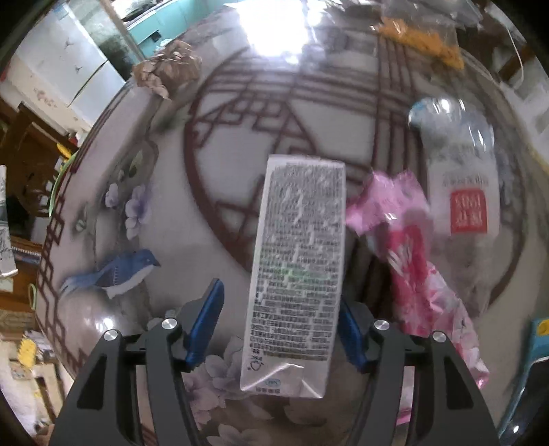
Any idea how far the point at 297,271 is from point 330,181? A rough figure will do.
0.04 m
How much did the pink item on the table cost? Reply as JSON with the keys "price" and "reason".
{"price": null, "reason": "The photo doesn't show what the pink item cost, so I can't tell."}
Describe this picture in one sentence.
A gripper's two dark fingers reach toward a tall pale box on a round table decorated with a painted bird and flowers, with a crumpled pink item and a clear plastic container nearby.
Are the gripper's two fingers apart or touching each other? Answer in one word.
Apart
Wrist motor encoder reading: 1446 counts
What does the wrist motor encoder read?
The wrist motor encoder reads 1446 counts.
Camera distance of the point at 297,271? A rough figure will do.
0.08 m
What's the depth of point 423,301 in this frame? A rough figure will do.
0.08 m
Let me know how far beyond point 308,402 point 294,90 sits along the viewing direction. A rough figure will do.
0.06 m
